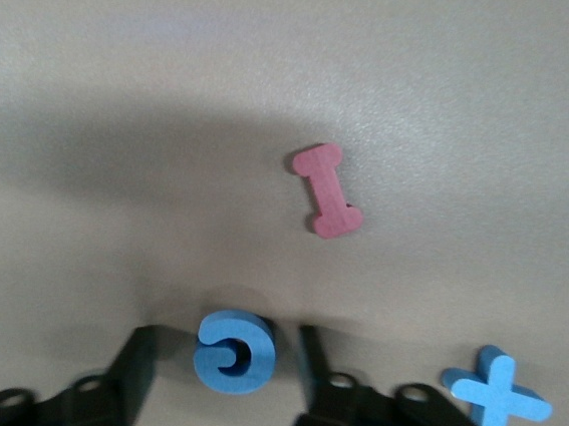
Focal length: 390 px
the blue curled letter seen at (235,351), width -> 3.0cm
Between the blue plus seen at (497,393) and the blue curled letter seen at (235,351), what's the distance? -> 9.6cm
